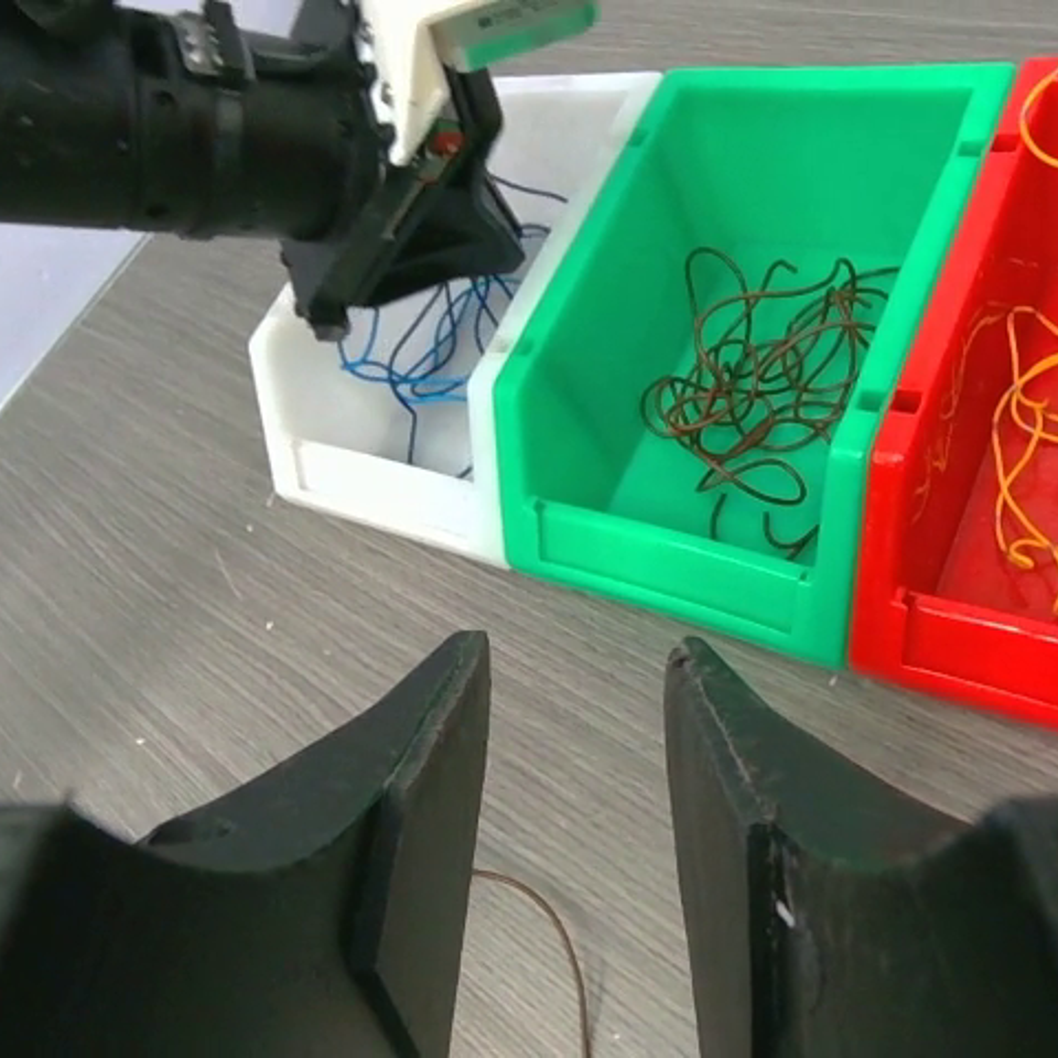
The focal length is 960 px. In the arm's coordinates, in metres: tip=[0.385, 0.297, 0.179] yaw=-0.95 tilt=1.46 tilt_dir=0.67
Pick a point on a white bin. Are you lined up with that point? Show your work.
White bin: at (338, 419)
Going straight down, the gripper lands at: (782, 881)
Error right in the image ≈ -0.155 m
Error up in the image ≈ 0.189 m
Image right, in the arm's axes = (cos(yaw), sin(yaw)) = (cos(-0.95), sin(-0.95)) = (0.582, -0.813)
Image up, in the arm's axes = (-sin(yaw), cos(yaw)) = (0.813, 0.582)
Move = error right × image right + error up × image up = -0.155 × (0.582, -0.813) + 0.189 × (0.813, 0.582) = (0.063, 0.236) m
New position = tip + move = (0.385, 0.297) + (0.063, 0.236) = (0.448, 0.533) m
Distance to move = √(0.063² + 0.236²) = 0.244 m
Lined up (within 0.02 m)? 0.244 ≥ 0.02, so no
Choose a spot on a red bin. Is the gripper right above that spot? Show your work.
Red bin: at (968, 638)
Going straight down, the gripper lands at: (782, 881)
Error right in the image ≈ 0.062 m
Error up in the image ≈ 0.045 m
Image right, in the arm's axes = (cos(yaw), sin(yaw)) = (cos(-0.95), sin(-0.95)) = (0.582, -0.813)
Image up, in the arm's axes = (-sin(yaw), cos(yaw)) = (0.813, 0.582)
Move = error right × image right + error up × image up = 0.062 × (0.582, -0.813) + 0.045 × (0.813, 0.582) = (0.073, -0.024) m
New position = tip + move = (0.385, 0.297) + (0.073, -0.024) = (0.458, 0.273) m
Distance to move = √(0.073² + (-0.024)²) = 0.077 m
Lined up (within 0.02 m)? 0.077 ≥ 0.02, so no
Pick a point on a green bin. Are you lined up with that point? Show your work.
Green bin: at (805, 166)
Going straight down, the gripper lands at: (782, 881)
Error right in the image ≈ 0.046 m
Error up in the image ≈ 0.228 m
Image right, in the arm's axes = (cos(yaw), sin(yaw)) = (cos(-0.95), sin(-0.95)) = (0.582, -0.813)
Image up, in the arm's axes = (-sin(yaw), cos(yaw)) = (0.813, 0.582)
Move = error right × image right + error up × image up = 0.046 × (0.582, -0.813) + 0.228 × (0.813, 0.582) = (0.212, 0.095) m
New position = tip + move = (0.385, 0.297) + (0.212, 0.095) = (0.597, 0.392) m
Distance to move = √(0.212² + 0.095²) = 0.232 m
Lined up (within 0.02 m)? 0.232 ≥ 0.02, so no
